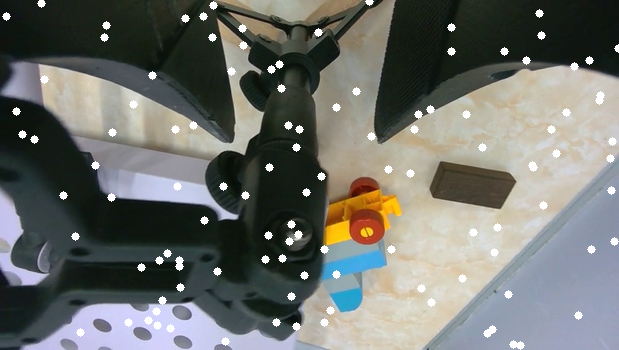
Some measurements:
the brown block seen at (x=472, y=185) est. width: 3.1 cm
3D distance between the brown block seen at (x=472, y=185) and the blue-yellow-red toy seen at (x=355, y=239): 10.9 cm
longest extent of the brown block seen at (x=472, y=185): 6.2 cm
